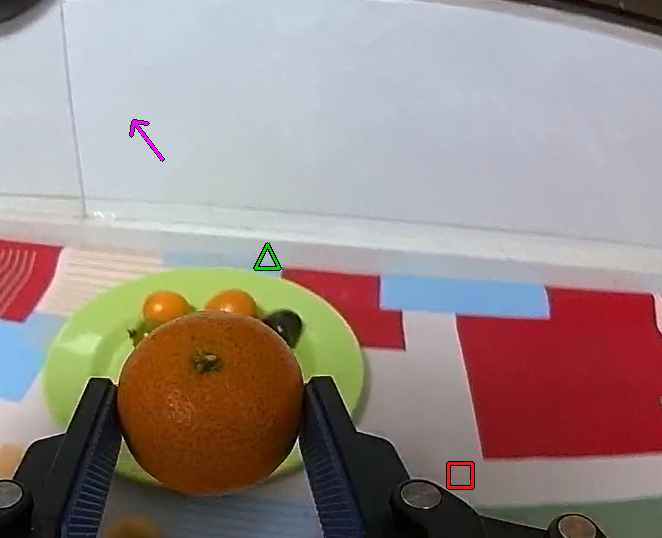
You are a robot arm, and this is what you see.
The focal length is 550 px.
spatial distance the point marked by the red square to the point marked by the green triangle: 25 cm
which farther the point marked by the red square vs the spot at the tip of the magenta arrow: the spot at the tip of the magenta arrow
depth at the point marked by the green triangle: 47 cm
